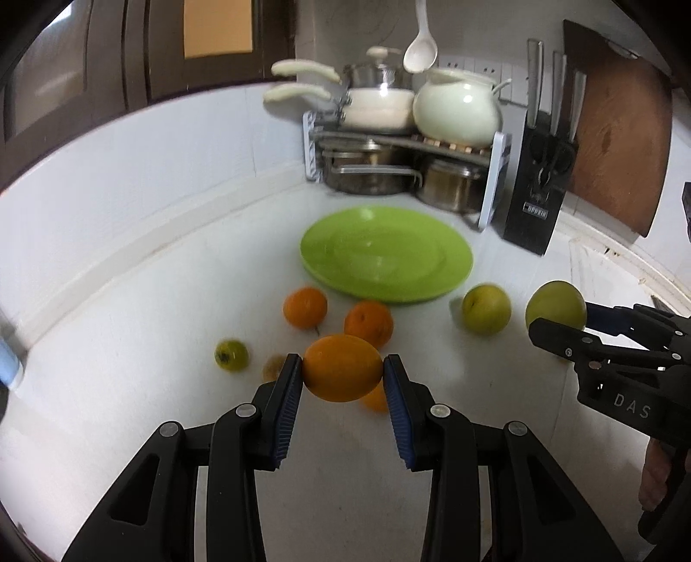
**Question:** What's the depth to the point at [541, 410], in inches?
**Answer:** 6 in

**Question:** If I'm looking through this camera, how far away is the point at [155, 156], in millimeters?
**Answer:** 312 mm

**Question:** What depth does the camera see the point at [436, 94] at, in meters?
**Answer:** 0.30 m

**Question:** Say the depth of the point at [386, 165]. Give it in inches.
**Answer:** 18 in

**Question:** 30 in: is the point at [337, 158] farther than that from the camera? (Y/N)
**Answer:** N

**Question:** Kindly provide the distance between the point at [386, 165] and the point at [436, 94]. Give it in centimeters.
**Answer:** 17 cm

